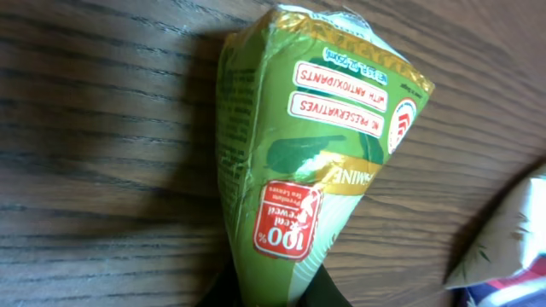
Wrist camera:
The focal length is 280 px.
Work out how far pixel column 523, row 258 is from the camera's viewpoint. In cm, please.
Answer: around 19.6 cm
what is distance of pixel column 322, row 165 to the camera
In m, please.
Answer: around 0.062 m
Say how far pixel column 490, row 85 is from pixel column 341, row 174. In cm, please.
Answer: around 20.6 cm
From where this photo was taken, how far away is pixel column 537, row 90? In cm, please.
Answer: around 24.8 cm
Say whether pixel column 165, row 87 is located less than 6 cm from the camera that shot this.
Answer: nope
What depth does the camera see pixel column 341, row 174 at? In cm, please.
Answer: around 6.4 cm
